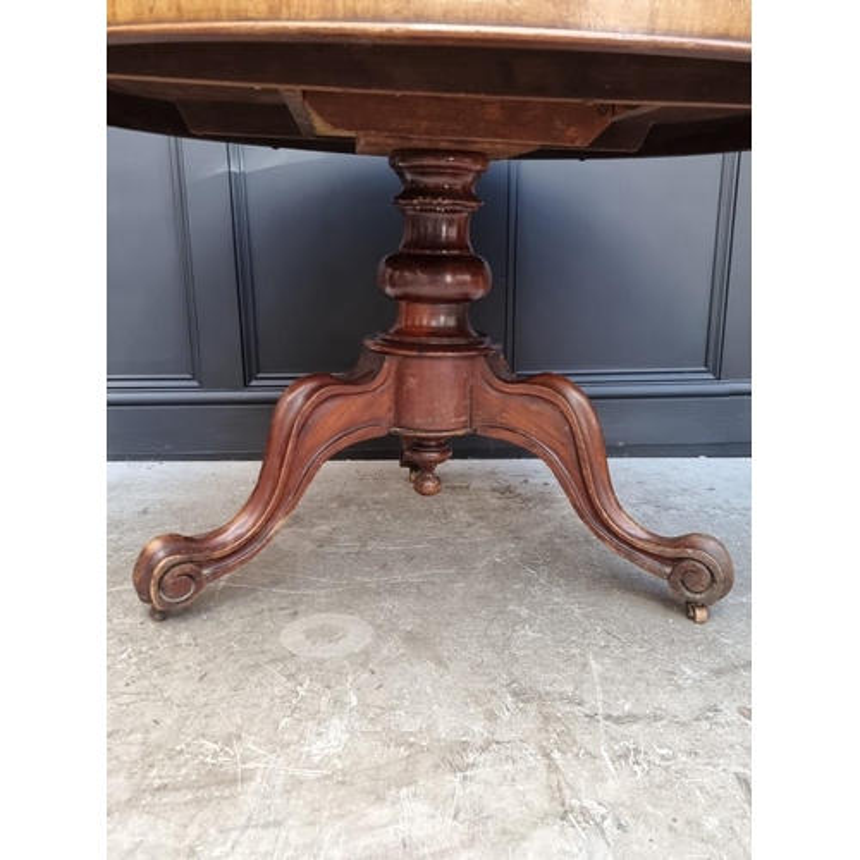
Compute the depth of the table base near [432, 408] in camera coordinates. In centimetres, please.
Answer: 174.3
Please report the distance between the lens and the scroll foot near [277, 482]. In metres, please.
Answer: 1.695
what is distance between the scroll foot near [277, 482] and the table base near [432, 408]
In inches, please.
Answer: 10.3
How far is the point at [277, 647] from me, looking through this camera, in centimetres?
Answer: 162.9
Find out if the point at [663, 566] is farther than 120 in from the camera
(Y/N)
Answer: N
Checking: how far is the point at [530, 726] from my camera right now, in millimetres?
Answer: 1467
